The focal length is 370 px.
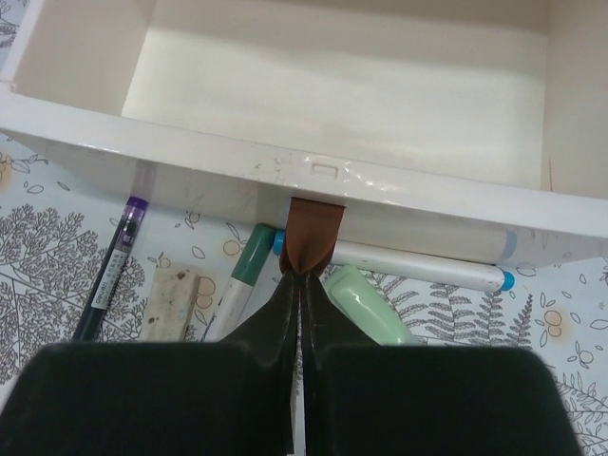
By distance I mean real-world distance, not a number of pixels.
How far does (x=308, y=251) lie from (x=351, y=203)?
2.3cm

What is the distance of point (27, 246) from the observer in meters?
0.196

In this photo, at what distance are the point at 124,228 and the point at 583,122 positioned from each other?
0.233 metres

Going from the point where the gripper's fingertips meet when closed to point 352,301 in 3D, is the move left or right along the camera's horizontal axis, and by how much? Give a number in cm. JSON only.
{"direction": "right", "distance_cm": 2.6}

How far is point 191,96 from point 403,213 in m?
0.149

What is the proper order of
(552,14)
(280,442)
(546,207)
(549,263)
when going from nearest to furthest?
(280,442) → (546,207) → (549,263) → (552,14)

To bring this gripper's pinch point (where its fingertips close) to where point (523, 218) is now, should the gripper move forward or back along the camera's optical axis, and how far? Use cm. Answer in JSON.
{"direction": "back", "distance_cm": 2.6}

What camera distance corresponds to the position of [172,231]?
0.651 ft

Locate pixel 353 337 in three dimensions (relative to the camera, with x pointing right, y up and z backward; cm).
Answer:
(1.1, -2.3, -8.2)

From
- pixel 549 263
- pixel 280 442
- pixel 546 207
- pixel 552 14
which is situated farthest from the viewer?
pixel 552 14

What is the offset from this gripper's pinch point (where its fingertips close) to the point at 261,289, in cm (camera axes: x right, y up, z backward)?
(-2.1, -1.0, -4.3)

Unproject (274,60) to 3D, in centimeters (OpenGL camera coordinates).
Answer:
(-1.8, 10.2, -22.0)

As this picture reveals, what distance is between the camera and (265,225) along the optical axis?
0.191 meters

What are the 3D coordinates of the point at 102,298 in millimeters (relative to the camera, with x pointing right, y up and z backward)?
(-100, -33, -183)

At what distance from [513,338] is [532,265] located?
0.039m

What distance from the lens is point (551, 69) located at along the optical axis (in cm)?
21.0

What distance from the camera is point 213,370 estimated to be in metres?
0.032

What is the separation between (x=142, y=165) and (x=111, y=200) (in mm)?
82

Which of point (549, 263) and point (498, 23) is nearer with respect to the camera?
point (549, 263)

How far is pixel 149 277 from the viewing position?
0.194m

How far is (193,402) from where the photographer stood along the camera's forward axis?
31mm

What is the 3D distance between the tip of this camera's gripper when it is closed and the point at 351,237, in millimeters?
45

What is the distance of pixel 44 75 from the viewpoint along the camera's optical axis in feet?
0.480

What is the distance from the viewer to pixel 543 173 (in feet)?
0.665

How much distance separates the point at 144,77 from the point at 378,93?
0.136 meters

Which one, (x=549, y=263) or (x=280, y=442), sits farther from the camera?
(x=549, y=263)

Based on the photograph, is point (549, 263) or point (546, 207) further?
point (549, 263)
